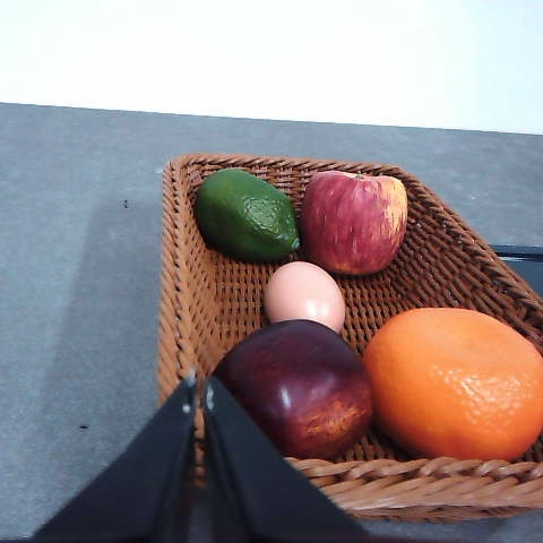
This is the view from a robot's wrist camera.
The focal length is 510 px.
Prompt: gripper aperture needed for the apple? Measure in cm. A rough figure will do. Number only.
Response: 7

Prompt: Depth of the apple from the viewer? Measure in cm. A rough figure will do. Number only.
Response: 33

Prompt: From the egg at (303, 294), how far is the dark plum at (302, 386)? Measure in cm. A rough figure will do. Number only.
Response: 9

